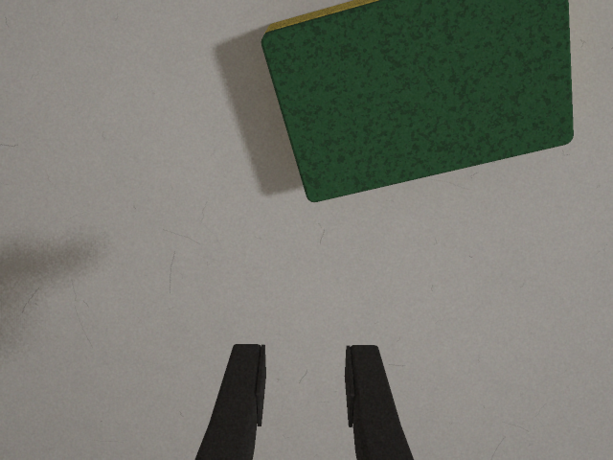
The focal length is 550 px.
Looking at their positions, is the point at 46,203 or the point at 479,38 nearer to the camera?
the point at 479,38

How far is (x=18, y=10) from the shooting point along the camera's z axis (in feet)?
0.709

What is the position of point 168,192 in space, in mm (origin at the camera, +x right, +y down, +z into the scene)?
(-64, -17, 253)

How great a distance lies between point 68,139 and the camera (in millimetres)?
242

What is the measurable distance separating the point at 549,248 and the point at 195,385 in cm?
20.1

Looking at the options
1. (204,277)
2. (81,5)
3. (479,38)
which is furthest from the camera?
(204,277)

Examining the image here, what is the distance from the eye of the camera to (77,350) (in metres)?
0.301

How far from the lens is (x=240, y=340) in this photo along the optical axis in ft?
0.967

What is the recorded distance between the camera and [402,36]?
19.3 centimetres

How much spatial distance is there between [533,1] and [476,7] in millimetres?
19

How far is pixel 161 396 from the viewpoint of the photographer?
31.6 centimetres

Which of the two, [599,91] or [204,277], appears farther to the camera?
[204,277]

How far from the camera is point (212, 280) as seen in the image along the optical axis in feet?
0.906

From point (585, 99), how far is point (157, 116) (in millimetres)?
180

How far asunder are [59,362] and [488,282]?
0.769 ft

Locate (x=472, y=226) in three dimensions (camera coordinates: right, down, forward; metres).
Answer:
(0.078, -0.002, 0.258)

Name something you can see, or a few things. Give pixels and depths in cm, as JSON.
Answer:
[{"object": "sponge", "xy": [419, 87], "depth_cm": 20.1}]

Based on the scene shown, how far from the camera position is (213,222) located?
26.0 centimetres
